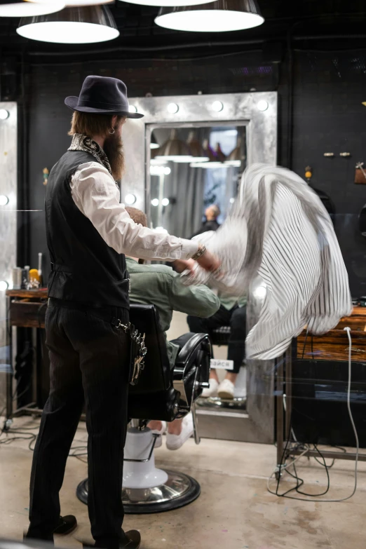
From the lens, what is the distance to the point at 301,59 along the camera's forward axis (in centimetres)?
264

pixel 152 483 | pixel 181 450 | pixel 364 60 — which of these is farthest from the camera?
pixel 181 450

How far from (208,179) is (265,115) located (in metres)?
0.45

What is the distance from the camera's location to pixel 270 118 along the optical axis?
113 inches

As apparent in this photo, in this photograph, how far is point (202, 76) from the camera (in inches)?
122

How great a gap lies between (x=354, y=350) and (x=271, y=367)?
1.98 feet

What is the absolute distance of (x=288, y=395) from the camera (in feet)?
9.28

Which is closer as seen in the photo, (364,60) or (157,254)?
(157,254)

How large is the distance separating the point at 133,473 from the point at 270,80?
5.86ft

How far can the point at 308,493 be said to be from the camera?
2820mm

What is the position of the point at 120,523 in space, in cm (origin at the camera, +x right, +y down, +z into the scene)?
(-20, 81, 218)

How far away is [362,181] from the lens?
2.32m

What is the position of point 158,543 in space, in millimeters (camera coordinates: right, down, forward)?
(-87, 965, 2391)

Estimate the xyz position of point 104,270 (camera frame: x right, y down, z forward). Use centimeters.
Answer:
(-24, -1, 204)

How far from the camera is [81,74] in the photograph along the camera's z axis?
10.4 ft

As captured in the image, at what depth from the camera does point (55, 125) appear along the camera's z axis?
331 cm

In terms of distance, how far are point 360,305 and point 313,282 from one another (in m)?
0.26

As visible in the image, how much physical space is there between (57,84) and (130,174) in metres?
0.58

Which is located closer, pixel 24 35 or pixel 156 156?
pixel 24 35

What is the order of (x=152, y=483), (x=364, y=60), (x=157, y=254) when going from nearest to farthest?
(x=157, y=254) → (x=364, y=60) → (x=152, y=483)

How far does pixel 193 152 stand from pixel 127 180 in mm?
355

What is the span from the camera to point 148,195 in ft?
10.7

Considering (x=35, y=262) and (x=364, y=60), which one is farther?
(x=35, y=262)
